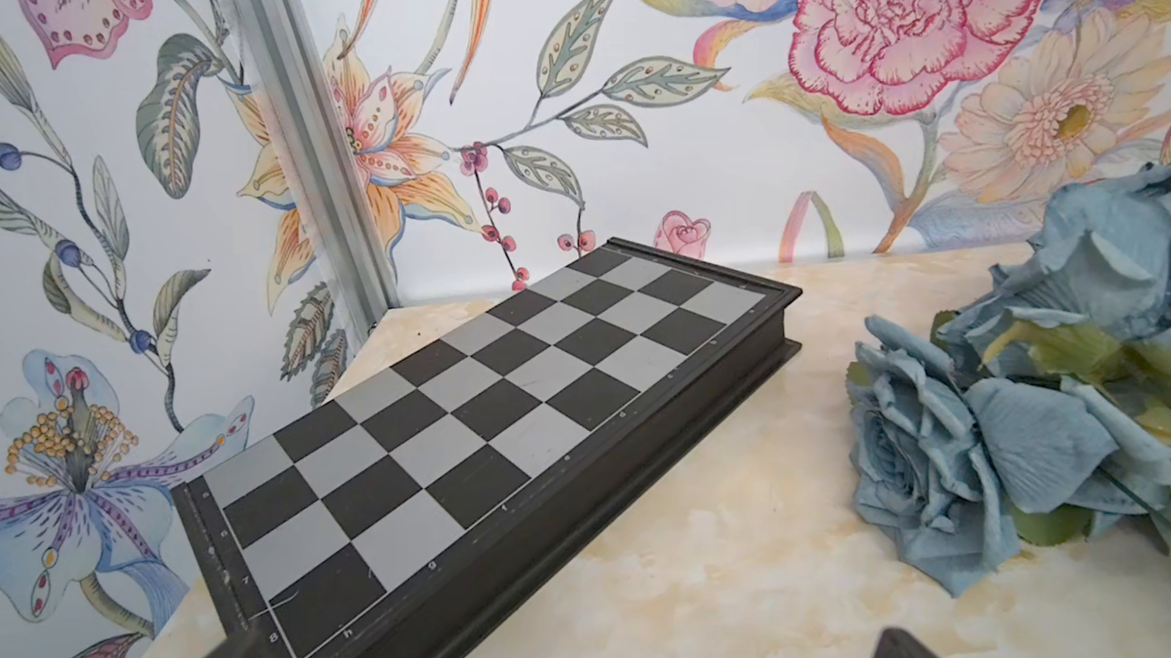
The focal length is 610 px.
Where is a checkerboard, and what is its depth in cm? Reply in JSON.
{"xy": [371, 503], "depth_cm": 27.1}
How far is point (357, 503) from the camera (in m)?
0.27
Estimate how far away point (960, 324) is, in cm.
22.6
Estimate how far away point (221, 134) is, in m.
0.42
